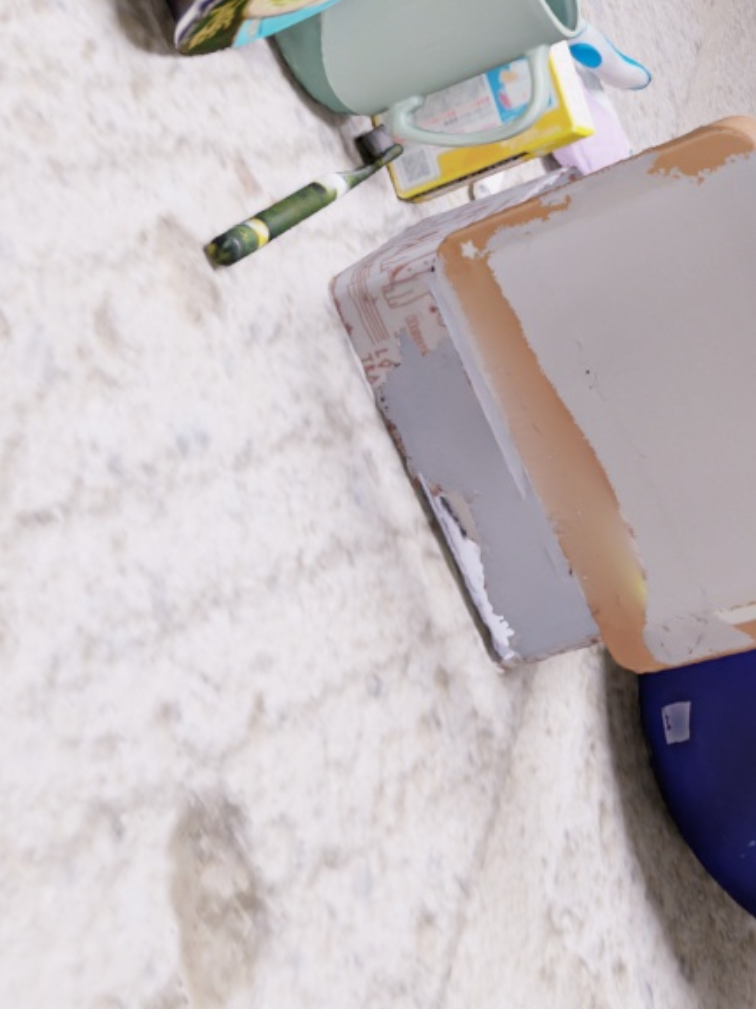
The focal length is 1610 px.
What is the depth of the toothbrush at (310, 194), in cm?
60.3
